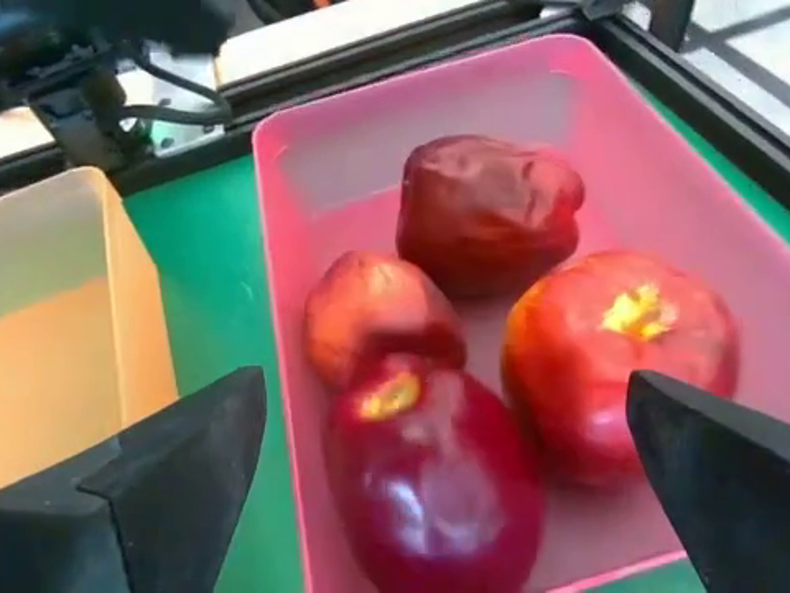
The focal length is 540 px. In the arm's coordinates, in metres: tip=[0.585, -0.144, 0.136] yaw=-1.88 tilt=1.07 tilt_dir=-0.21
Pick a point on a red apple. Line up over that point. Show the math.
Red apple: at (428, 453)
Spot straight below the gripper: (472, 479)
Error right in the image ≈ -0.012 m
Error up in the image ≈ 0.007 m
Image right, in the arm's axes = (cos(yaw), sin(yaw)) = (cos(-1.88), sin(-1.88)) = (-0.304, -0.953)
Image up, in the arm's axes = (-sin(yaw), cos(yaw)) = (0.953, -0.304)
Move = error right × image right + error up × image up = -0.012 × (-0.304, -0.953) + 0.007 × (0.953, -0.304) = (0.010, 0.009) m
Goal = tip + move = (0.585, -0.144) + (0.010, 0.009) = (0.595, -0.135) m
Length of the move = √(0.010² + 0.009²) = 0.013 m
Lined up before moving (within 0.02 m)? 0.013 < 0.02, so yes
